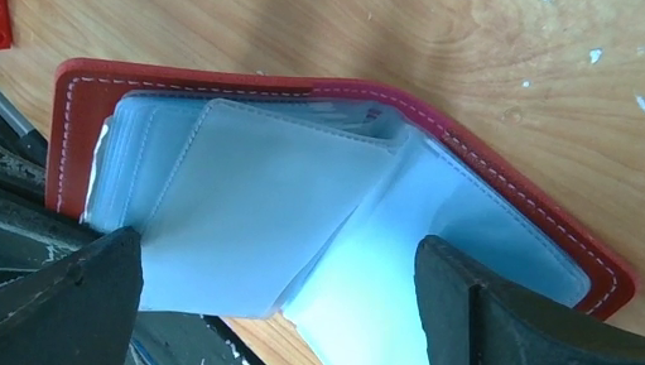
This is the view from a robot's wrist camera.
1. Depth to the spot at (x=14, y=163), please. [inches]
5.4
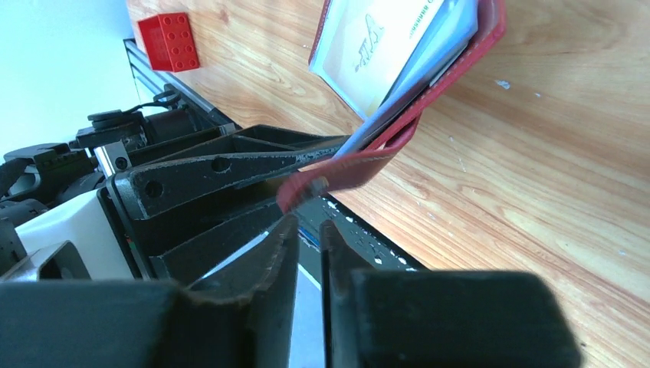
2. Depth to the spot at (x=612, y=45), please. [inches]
4.8
